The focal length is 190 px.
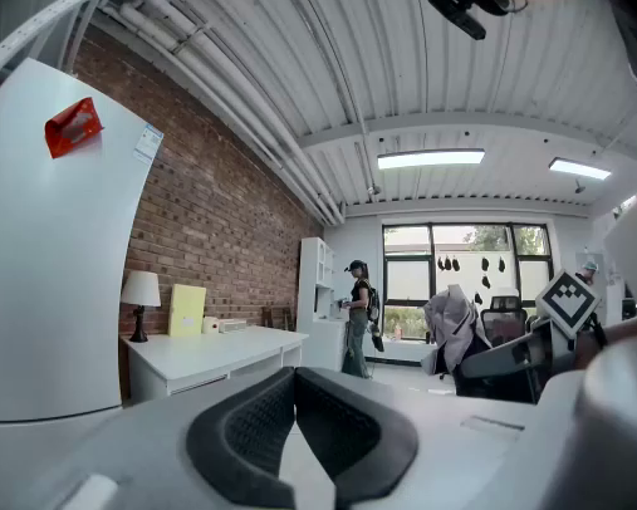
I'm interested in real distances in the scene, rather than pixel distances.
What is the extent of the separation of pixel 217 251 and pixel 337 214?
89.55 inches

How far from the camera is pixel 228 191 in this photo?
4.907 feet

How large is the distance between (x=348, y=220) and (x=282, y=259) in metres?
2.011

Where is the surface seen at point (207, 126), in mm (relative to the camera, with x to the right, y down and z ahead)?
(-869, -1100, 1275)

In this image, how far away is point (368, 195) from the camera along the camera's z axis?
3.484 meters

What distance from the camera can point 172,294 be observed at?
913 mm

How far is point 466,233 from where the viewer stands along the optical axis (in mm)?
3255

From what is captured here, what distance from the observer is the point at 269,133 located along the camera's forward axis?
160.5cm

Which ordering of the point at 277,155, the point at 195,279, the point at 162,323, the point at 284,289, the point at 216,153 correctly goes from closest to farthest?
the point at 162,323
the point at 195,279
the point at 216,153
the point at 277,155
the point at 284,289

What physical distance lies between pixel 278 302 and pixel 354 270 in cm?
115.2

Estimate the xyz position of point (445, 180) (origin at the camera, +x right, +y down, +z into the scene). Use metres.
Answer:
(2.023, -1.214, 2.736)

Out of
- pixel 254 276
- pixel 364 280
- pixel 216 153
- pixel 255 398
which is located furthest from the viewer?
pixel 364 280

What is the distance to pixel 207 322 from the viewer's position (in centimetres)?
110.7

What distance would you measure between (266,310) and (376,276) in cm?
220.3

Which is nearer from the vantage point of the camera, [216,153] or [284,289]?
[216,153]

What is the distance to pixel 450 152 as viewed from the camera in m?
1.632

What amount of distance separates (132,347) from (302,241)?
233.9cm

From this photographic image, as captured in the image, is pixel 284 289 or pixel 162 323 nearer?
pixel 162 323

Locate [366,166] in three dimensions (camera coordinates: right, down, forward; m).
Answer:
(0.704, -1.288, 2.670)

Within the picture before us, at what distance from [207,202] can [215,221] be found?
0.515ft

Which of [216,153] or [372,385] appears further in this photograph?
[216,153]

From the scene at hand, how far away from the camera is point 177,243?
1030mm

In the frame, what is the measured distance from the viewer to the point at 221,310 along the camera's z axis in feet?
4.378
